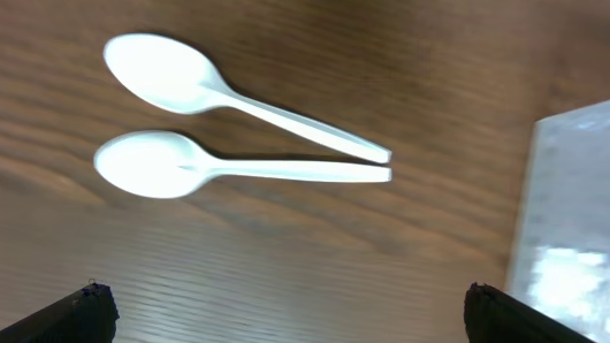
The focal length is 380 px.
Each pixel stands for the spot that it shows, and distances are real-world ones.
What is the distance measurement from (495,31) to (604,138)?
0.102 metres

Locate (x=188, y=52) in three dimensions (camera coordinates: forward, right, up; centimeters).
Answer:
(20.8, -6.6, 6.7)

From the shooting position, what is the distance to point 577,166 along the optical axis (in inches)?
9.96

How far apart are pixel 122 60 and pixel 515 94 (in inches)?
9.55

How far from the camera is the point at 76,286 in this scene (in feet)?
0.675

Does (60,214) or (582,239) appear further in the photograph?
(582,239)

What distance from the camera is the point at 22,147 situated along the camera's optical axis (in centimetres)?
20.1

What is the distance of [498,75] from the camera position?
0.808ft

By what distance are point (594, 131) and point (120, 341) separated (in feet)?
1.065

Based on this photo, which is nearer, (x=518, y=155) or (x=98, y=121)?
(x=98, y=121)

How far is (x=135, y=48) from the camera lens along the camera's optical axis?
0.666 feet

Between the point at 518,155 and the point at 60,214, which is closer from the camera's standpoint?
the point at 60,214

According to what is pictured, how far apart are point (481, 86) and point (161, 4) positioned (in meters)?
0.204

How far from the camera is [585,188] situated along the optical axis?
25.4cm

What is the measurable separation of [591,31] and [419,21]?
12.0 centimetres

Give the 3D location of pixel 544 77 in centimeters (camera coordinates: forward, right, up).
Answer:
(25.2, 15.7, 6.1)

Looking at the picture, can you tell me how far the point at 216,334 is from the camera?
0.715 ft

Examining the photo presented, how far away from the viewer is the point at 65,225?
205mm

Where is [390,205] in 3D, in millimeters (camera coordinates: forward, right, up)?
(235, 53, -21)

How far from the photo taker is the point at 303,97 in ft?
0.742

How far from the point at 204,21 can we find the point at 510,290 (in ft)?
0.837
